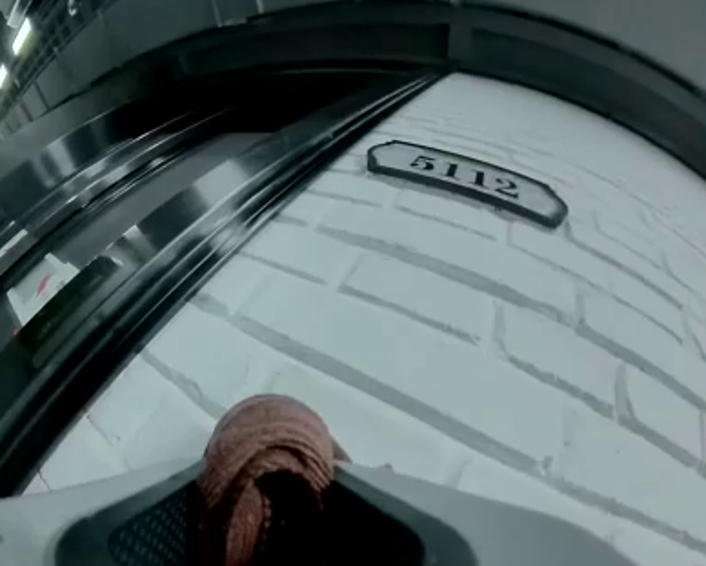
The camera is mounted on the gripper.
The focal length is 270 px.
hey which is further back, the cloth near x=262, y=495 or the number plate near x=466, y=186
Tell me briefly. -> Farther: the number plate
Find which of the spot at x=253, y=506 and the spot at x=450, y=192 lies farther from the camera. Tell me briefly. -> Farther: the spot at x=450, y=192
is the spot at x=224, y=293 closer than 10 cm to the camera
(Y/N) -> N.
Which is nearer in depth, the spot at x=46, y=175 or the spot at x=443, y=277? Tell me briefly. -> That's the spot at x=443, y=277.
